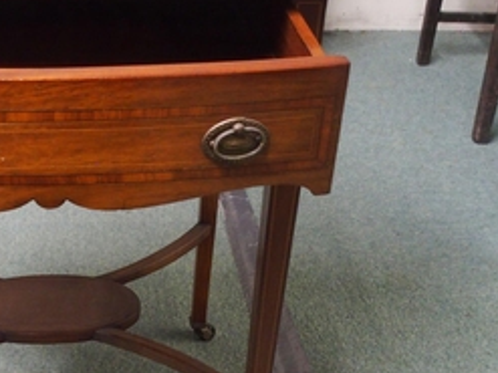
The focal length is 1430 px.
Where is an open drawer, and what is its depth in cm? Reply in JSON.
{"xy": [45, 97], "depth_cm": 123.9}
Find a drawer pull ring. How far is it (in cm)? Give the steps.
Pixel: (236, 140)
Edge pixels: (202, 146), (269, 134)
Apparent size = sqrt((269 - 202)^2 + (146 - 134)^2) = 68 px
True size ≈ 6.0 cm
Distance = focal length * true size / apparent size = 1430 * 6.0 / 68 = 126.2 cm
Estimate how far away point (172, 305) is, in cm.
199.3
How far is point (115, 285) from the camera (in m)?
1.75
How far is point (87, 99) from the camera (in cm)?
124.1
